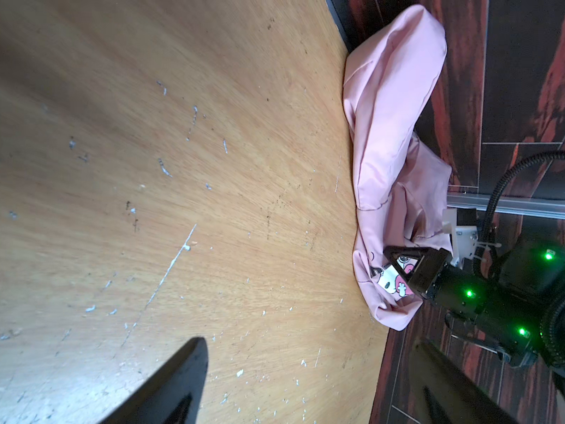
### The spot at pixel <506, 65> is how far from the camera?
0.283 m

### Estimate depth: the jacket at <389, 110>.
0.294 m

### need distance the spot at pixel <543, 176> to the jacket at <389, 110>
0.447 m

### Is the separation between the spot at pixel <262, 86> and the camera under 0.13 m? True or false?
false

